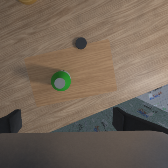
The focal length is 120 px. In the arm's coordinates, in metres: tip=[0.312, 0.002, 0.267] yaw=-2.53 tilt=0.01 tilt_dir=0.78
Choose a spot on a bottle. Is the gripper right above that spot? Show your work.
Bottle: at (60, 81)
Where the gripper would land: (68, 84)
Error right in the image ~ -0.021 m
Error up in the image ~ 0.014 m
Image right, in the arm's axes = (cos(yaw), sin(yaw)) = (cos(-2.53), sin(-2.53)) = (-0.819, -0.574)
Image up, in the arm's axes = (-sin(yaw), cos(yaw)) = (0.574, -0.819)
Move = error right * image right + error up * image up = -0.021 * (-0.819, -0.574) + 0.014 * (0.574, -0.819) = (0.025, 0.001) m
New position = tip + move = (0.312, 0.002) + (0.025, 0.001) = (0.337, 0.003) m
Length of the move = sqrt(0.025**2 + 0.001**2) = 0.025 m
Lined up (within 0.02 m)? 0.025 >= 0.02, so no
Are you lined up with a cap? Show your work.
Cap: at (81, 43)
Where the gripper would land: (68, 84)
Error right in the image ~ 0.048 m
Error up in the image ~ 0.135 m
Image right, in the arm's axes = (cos(yaw), sin(yaw)) = (cos(-2.53), sin(-2.53)) = (-0.819, -0.574)
Image up, in the arm's axes = (-sin(yaw), cos(yaw)) = (0.574, -0.819)
Move = error right * image right + error up * image up = 0.048 * (-0.819, -0.574) + 0.135 * (0.574, -0.819) = (0.038, -0.138) m
New position = tip + move = (0.312, 0.002) + (0.038, -0.138) = (0.350, -0.136) m
Length of the move = sqrt(0.038**2 + (-0.138)**2) = 0.143 m
Lined up (within 0.02 m)? 0.143 >= 0.02, so no
